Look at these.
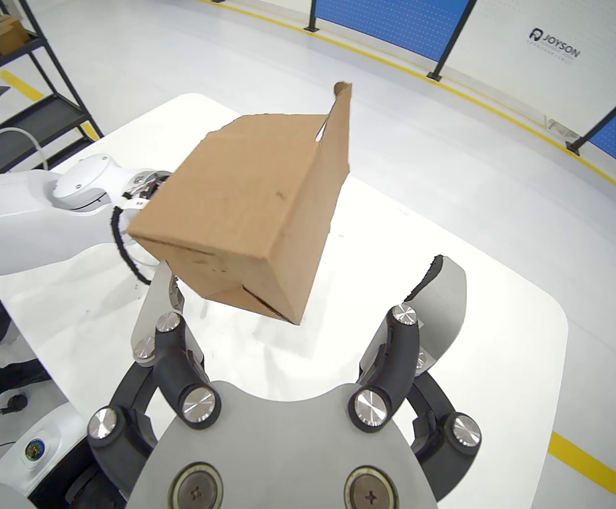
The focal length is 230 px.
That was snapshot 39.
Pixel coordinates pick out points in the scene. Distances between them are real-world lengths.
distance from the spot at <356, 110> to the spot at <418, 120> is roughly 0.5 meters
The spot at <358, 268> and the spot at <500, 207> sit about 1.7 meters from each other.
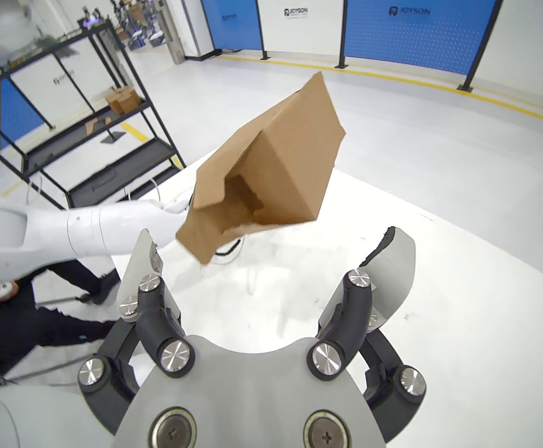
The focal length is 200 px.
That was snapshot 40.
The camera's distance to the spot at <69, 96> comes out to 3.4 meters.
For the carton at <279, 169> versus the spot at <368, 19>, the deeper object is the spot at <368, 19>.
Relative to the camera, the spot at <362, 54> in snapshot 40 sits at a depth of 2.3 meters.
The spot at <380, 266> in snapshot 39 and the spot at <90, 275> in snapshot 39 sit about 0.5 meters from each other.
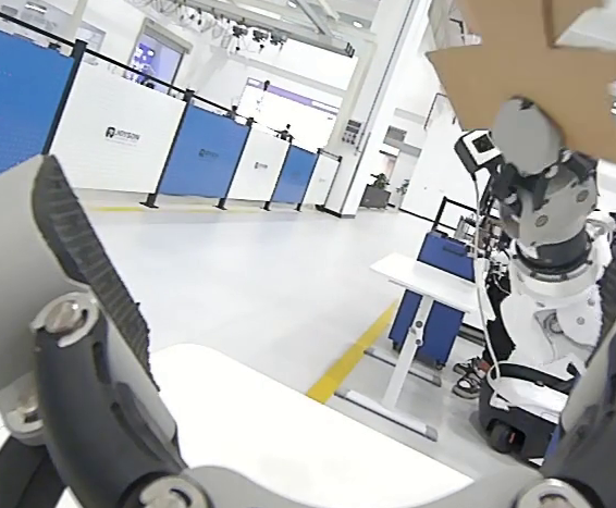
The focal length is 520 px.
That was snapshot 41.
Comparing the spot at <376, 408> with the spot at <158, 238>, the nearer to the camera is the spot at <376, 408>.
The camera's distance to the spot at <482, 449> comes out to 2.5 meters.
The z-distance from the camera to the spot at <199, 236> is 4.4 meters.
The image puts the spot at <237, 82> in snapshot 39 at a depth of 1.9 meters.
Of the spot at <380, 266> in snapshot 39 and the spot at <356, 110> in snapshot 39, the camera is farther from the spot at <356, 110> in snapshot 39.
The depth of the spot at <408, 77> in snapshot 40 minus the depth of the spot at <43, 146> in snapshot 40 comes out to 0.9 meters.
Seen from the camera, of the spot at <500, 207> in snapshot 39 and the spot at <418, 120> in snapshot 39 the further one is the spot at <418, 120> in snapshot 39.
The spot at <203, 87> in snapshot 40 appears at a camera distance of 3.1 meters.
